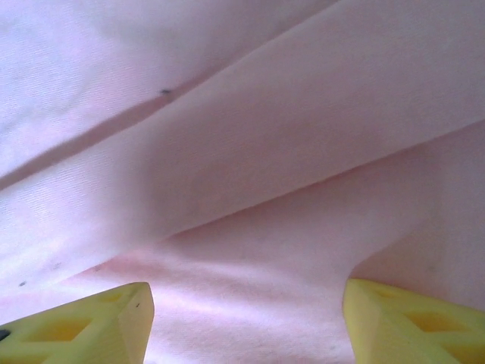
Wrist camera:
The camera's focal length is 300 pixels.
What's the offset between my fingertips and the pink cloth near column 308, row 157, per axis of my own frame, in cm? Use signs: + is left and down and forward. [-1.8, -4.1, 1.5]
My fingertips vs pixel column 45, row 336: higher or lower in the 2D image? higher
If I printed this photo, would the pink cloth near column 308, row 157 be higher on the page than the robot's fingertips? yes
